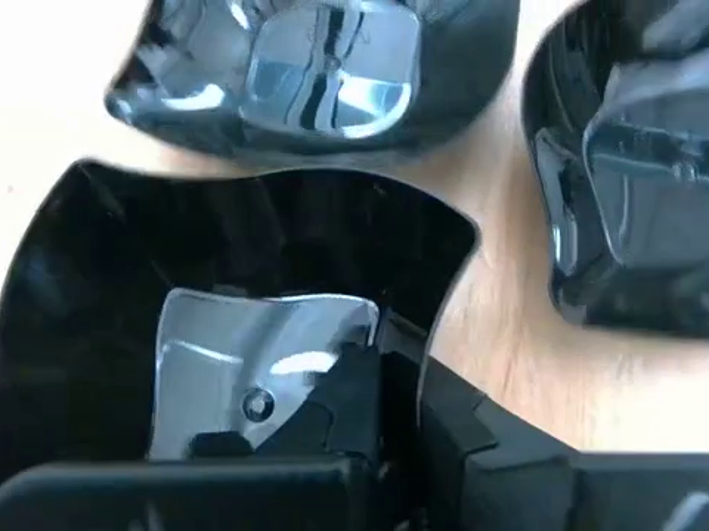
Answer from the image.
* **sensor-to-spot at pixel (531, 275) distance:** 119 mm
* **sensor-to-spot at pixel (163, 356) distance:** 115 mm
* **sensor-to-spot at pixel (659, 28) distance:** 114 mm
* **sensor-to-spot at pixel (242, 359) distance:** 113 mm
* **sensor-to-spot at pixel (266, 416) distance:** 109 mm
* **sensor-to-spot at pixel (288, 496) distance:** 35 mm
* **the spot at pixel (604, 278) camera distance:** 105 mm
